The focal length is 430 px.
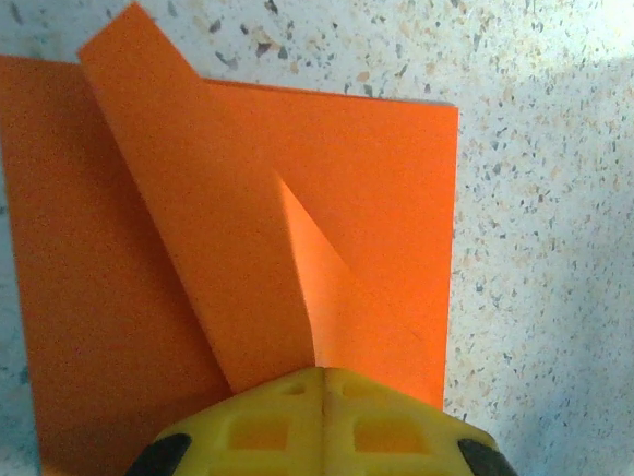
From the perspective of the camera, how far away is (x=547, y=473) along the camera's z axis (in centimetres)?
18.0

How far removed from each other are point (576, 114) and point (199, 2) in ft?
0.446

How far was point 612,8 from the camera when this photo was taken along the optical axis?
0.151 metres

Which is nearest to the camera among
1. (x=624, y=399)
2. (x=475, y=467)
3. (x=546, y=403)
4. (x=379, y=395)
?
(x=475, y=467)

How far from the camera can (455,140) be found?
0.346 feet

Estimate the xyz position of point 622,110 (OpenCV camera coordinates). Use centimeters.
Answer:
(12.4, -5.1, 17.0)

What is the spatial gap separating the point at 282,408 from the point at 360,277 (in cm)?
3.3

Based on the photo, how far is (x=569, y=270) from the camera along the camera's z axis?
0.163 meters

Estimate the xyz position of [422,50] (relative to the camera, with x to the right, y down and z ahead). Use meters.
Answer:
(0.025, -0.043, 0.098)

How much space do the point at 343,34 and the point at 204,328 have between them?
62 mm

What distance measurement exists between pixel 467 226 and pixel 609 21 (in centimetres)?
10.4

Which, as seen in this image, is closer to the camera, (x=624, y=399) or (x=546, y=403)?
(x=546, y=403)

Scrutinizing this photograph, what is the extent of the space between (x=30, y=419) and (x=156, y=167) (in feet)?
0.136

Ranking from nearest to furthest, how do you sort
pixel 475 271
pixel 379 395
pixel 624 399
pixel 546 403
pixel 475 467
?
pixel 475 467 → pixel 379 395 → pixel 475 271 → pixel 546 403 → pixel 624 399

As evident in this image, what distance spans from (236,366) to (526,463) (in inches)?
5.77

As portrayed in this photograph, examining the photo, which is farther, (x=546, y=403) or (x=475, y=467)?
(x=546, y=403)

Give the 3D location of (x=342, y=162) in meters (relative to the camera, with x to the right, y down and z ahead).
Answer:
(0.005, -0.015, 0.086)

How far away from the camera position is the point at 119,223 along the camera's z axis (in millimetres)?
64

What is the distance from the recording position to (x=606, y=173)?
0.556ft

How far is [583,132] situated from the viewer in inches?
5.99

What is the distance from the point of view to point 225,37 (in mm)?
71

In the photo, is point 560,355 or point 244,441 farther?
point 560,355

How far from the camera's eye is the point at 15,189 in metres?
0.056
